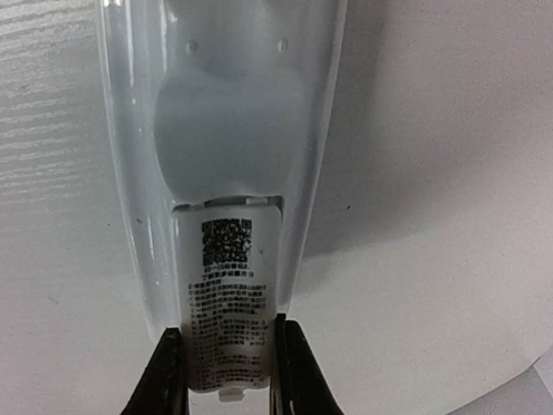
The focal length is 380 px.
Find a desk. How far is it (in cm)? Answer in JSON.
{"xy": [462, 108], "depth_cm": 10.8}
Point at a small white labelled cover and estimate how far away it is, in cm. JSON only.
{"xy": [229, 291], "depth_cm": 8.1}
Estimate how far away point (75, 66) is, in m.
0.081
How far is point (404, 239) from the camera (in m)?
0.138
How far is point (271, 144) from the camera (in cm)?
7.7
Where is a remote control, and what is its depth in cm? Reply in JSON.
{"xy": [216, 96], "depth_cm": 7.1}
